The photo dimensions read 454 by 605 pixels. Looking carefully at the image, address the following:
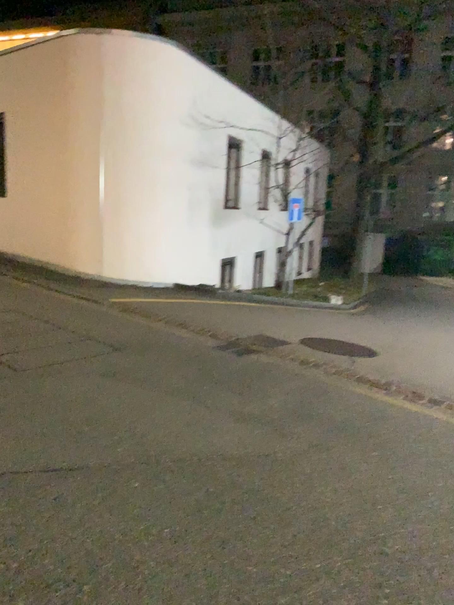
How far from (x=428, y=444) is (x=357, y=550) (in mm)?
1570

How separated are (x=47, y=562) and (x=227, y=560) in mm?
801

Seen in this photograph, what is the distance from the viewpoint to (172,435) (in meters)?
3.55

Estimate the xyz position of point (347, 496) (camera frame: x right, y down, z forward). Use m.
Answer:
(0.72, 1.19, 2.97)

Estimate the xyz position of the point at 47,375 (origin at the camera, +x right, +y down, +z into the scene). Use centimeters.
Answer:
(-156, 70, 438)

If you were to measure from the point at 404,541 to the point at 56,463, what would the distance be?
200cm

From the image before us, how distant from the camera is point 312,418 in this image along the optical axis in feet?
13.3

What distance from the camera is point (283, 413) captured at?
13.5ft

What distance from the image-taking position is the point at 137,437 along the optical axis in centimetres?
346

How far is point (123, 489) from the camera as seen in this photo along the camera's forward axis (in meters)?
2.82

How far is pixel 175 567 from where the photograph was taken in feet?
7.39

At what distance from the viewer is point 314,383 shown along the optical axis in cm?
492

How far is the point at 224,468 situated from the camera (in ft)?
10.4

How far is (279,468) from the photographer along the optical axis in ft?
10.6

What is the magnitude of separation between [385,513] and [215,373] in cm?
236

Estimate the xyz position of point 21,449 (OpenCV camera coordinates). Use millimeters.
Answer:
(-1277, 955, 3133)
